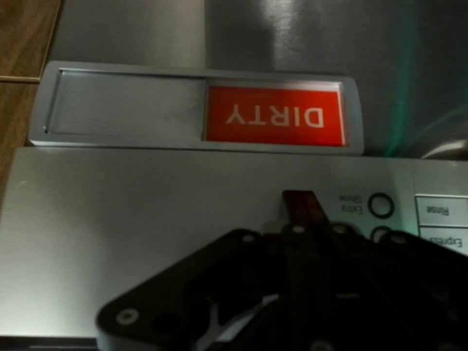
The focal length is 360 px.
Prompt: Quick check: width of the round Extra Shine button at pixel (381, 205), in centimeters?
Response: About 1.3 cm across.

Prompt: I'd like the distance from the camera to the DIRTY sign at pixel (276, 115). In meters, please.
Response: Roughly 0.198 m from the viewpoint.

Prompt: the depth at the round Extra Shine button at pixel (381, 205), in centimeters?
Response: The depth is 17.6 cm.

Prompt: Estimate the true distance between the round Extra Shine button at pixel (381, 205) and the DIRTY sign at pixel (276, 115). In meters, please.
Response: Estimated: 0.072 m.

